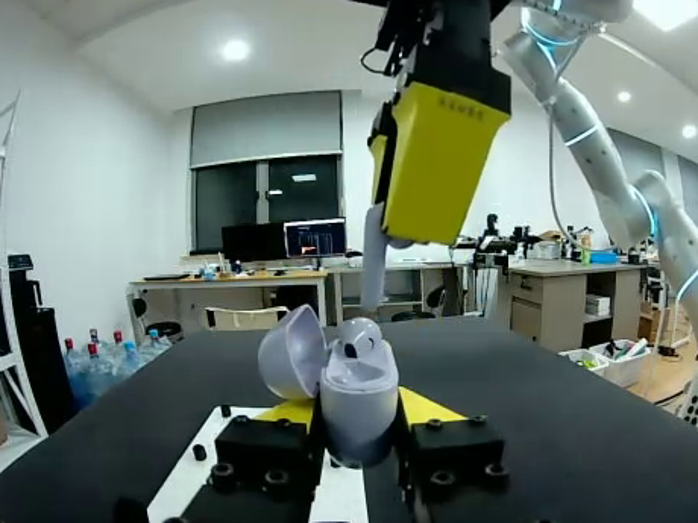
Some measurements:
the point at (198, 129) observed depth	118.3 in.
the point at (245, 363) depth	18.8 in.
range to the point at (187, 20)	59.3 in.
camera proximity the point at (229, 391) vs the point at (342, 346)	The point at (342, 346).
Euclidean the point at (198, 129)–the point at (187, 20)	63.2 in.
the point at (299, 143) depth from viewpoint	118.3 in.
estimated depth of the point at (577, 478)	6.1 in.
